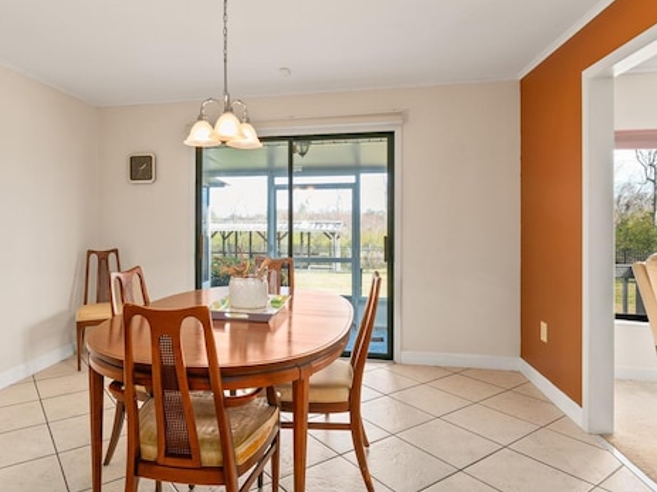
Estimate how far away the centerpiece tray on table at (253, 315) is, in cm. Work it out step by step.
Opposite edges: (209, 308), (287, 304)
Real size ≈ 37.7 cm
Size in pixels = √((287 − 209)² + (308 − 304)²) = 78 px
Focal length ≈ 430 px
Distance from the camera = focal length × real size / size in pixels = 430 × 37.7 / 78 = 207.8 cm
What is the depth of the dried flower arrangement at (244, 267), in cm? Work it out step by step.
Opposite edges: (220, 268), (268, 265)
Real size ≈ 24.6 cm
Size in pixels = √((268 − 220)² + (268 − 265)²) = 48 px
Distance from the camera = focal length × real size / size in pixels = 430 × 24.6 / 48 = 220.4 cm
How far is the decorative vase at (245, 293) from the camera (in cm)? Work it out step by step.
Opposite edges: (228, 293), (268, 293)
Real size ≈ 19.8 cm
Size in pixels = 268 − 228 = 40 px
Distance from the camera = focal length × real size / size in pixels = 430 × 19.8 / 40 = 212.8 cm
